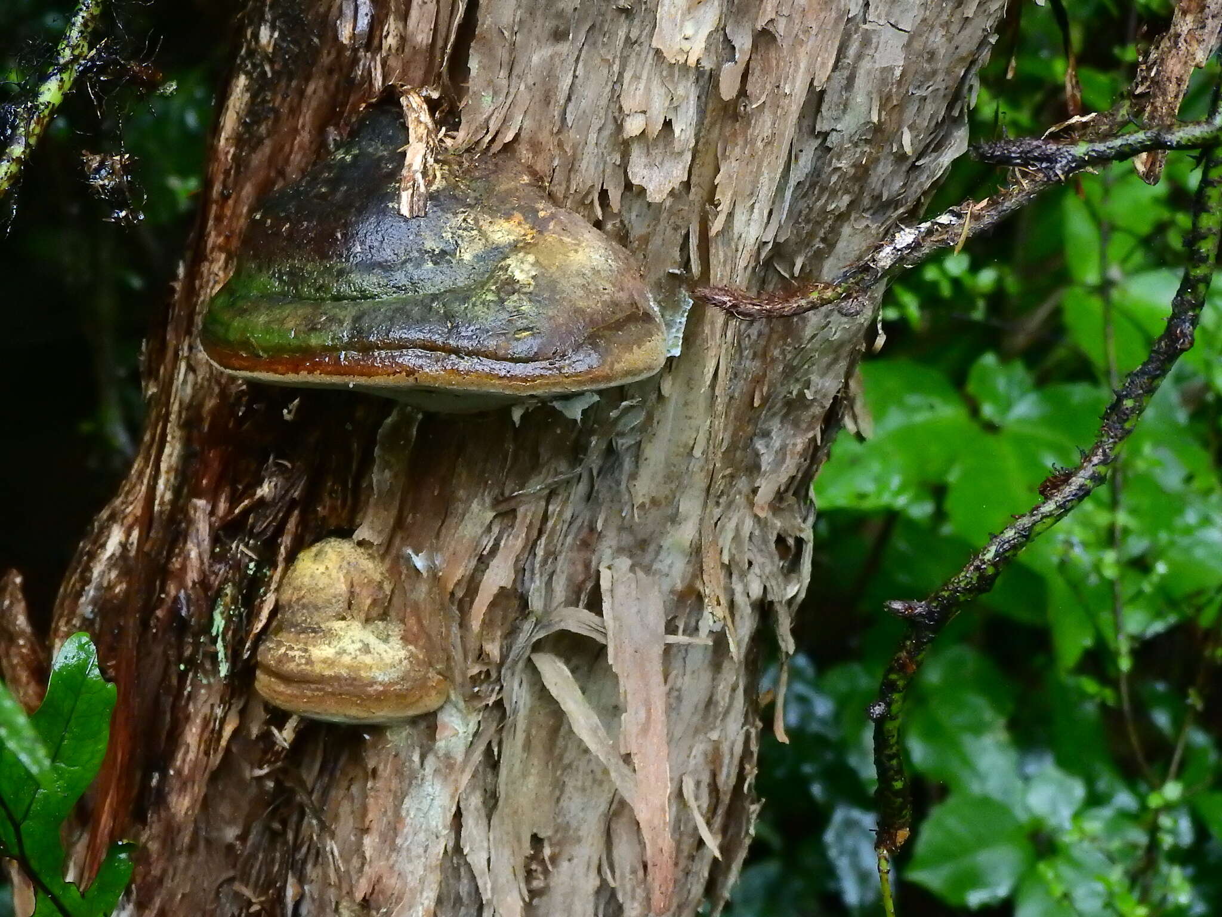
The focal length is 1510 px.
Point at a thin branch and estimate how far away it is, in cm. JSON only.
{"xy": [1118, 486], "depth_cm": 74.8}
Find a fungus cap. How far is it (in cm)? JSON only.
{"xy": [429, 288], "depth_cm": 48.6}
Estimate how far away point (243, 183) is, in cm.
55.4
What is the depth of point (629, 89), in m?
0.52
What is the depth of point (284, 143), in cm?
54.8
